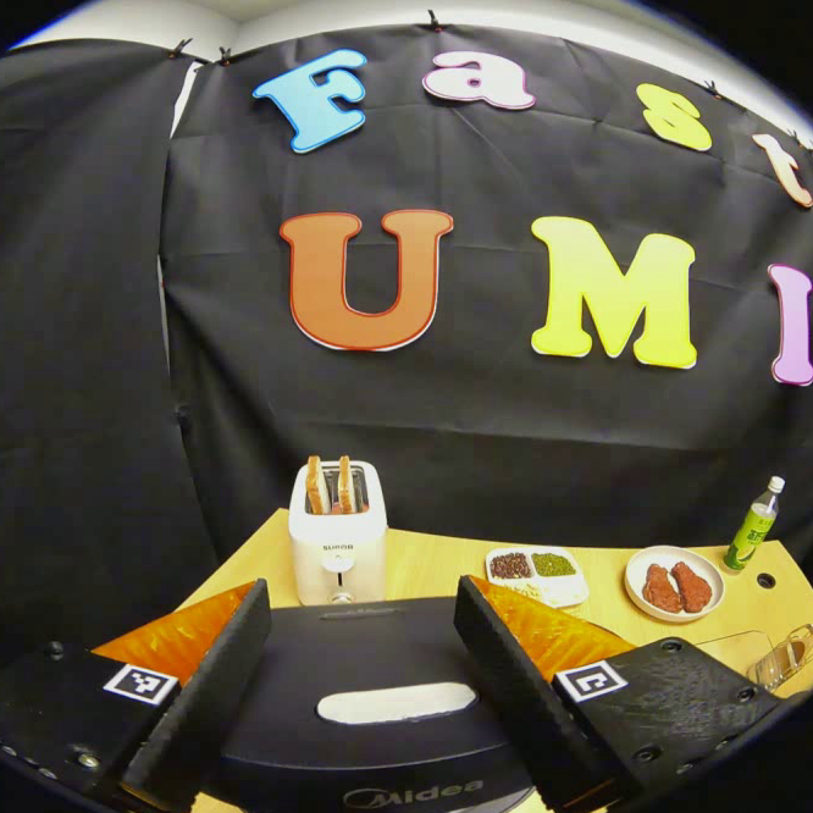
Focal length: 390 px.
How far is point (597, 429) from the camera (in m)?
0.640
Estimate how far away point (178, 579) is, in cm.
80.3
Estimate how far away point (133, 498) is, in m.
0.692
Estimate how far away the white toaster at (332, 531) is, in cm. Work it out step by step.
True size ≈ 11.4 cm
Endpoints: (289, 531), (386, 531)
Apparent size = 386 - 289 = 97 px
Distance = focal length * true size / apparent size = 390 * 11.4 / 97 = 45.8 cm
